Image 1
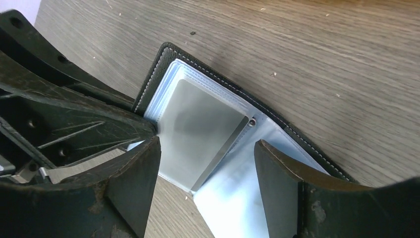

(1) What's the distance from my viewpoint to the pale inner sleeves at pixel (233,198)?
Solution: 6.5 inches
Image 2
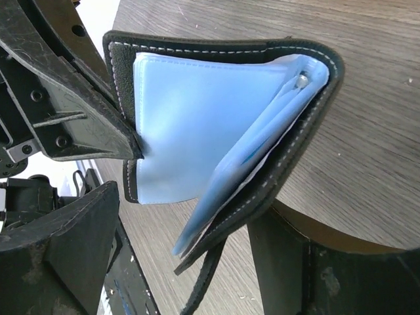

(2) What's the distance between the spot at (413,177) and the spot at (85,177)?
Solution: 21.4 inches
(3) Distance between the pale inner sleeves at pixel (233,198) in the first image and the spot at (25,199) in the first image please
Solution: 5.6 inches
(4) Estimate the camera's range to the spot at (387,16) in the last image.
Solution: 6.7 inches
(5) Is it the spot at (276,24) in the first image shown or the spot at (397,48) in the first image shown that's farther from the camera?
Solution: the spot at (276,24) in the first image shown
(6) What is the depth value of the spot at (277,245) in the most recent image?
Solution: 3.8 inches
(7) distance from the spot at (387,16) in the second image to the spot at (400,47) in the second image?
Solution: 0.9 inches
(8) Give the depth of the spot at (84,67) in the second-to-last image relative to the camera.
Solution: 12.4 inches
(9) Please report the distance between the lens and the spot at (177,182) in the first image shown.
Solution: 7.0 inches
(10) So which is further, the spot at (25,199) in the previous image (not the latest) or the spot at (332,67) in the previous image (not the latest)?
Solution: the spot at (332,67) in the previous image (not the latest)
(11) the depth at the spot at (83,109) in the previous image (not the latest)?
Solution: 5.5 inches
